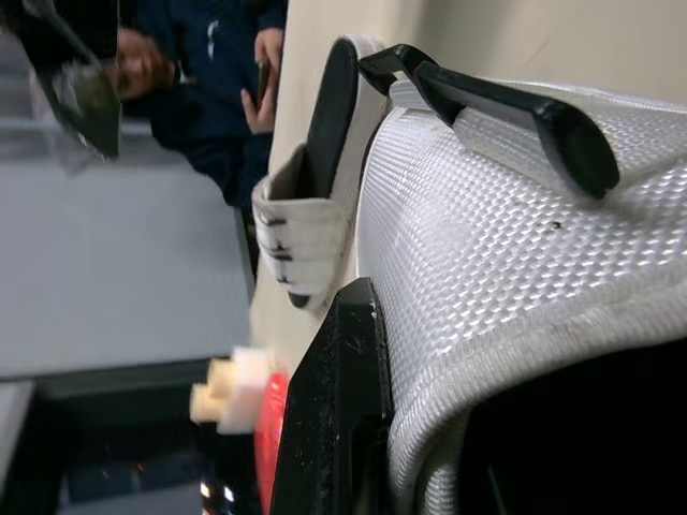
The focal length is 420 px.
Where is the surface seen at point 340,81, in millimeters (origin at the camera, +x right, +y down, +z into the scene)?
(-4, -127, 304)

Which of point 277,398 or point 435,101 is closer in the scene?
point 435,101

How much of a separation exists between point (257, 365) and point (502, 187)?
0.513m

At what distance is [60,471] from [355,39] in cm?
100.2

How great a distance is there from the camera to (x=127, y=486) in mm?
853

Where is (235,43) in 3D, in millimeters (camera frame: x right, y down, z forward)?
(-253, -491, 963)

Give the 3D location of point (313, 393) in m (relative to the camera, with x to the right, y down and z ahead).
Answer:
(-0.005, 0.020, 0.061)

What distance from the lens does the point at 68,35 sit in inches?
6.32

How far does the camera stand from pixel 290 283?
1.199 ft

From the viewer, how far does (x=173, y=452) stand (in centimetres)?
91.2

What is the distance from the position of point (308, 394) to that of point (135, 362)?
39.40 inches

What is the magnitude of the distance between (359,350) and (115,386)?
1.015 meters

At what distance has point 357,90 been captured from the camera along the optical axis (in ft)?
0.927

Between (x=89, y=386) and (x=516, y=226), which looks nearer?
(x=516, y=226)

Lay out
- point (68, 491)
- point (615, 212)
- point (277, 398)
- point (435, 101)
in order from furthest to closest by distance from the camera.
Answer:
point (68, 491), point (277, 398), point (435, 101), point (615, 212)

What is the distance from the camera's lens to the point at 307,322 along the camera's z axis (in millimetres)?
421

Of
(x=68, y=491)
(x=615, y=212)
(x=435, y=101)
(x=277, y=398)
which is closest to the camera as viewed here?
(x=615, y=212)

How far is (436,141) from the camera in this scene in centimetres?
8.5

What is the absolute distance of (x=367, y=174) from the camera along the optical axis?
0.387 feet

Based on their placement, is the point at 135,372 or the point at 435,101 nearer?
the point at 435,101

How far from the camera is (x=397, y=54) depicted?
0.316ft

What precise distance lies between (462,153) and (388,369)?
0.039 metres

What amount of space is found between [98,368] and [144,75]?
0.686 meters
